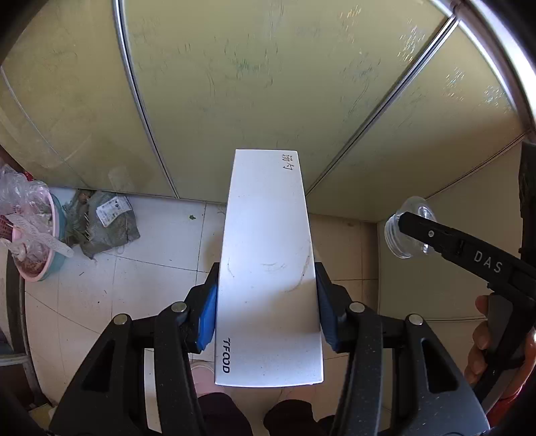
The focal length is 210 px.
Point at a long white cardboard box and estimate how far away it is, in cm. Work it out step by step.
Position in the image: (268, 264)
Opposite edges: (218, 268), (314, 268)
Size in the image = 314 - 218 = 96 px
Physical size ≈ 4.8 cm
Depth = focal length * physical size / size in the image = 210 * 4.8 / 96 = 10.5 cm
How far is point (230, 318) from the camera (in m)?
0.084
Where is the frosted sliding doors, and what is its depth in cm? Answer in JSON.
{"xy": [234, 84], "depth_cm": 21.3}
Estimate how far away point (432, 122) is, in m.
0.216
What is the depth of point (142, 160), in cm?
37.3
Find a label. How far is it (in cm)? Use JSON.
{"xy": [107, 221], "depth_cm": 48.2}
